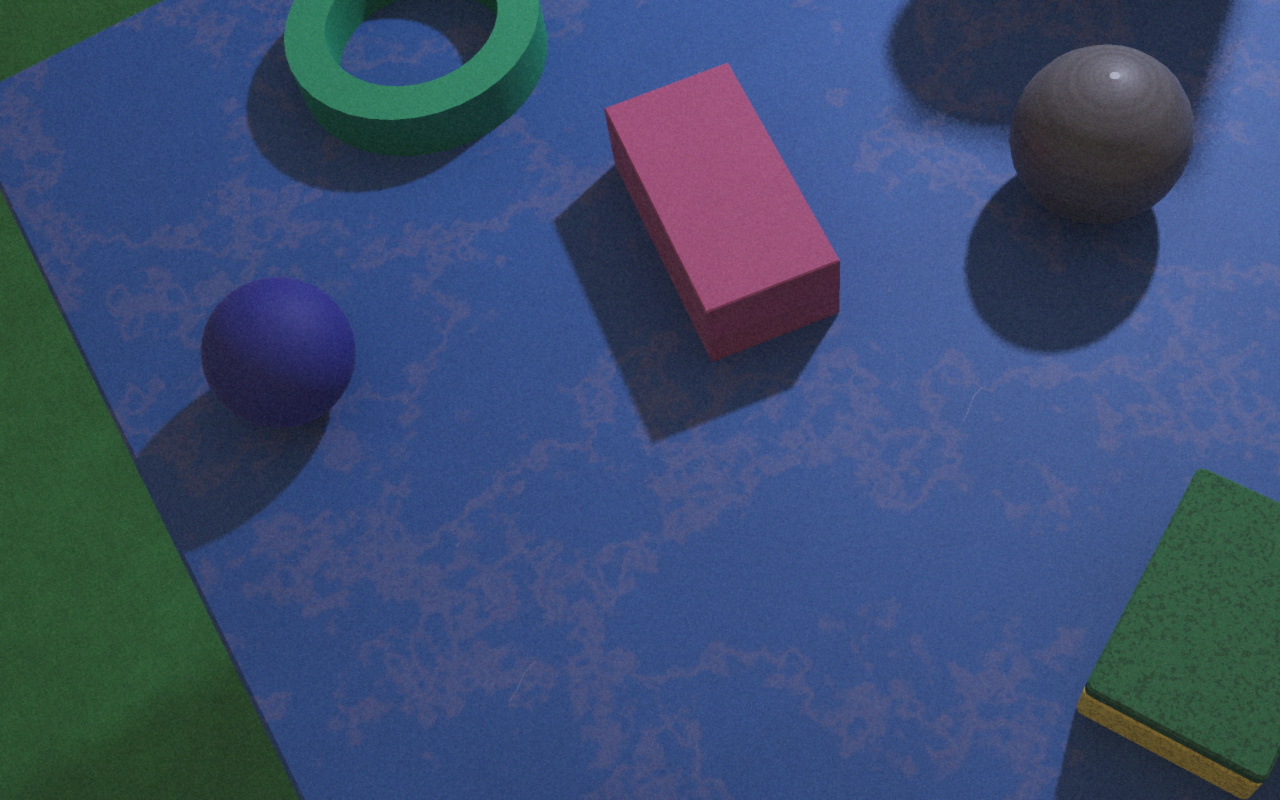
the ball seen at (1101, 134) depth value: 54.0 cm
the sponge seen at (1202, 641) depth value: 48.0 cm
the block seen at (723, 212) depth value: 56.9 cm
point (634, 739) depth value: 51.1 cm
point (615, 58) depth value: 66.0 cm
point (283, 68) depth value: 67.8 cm
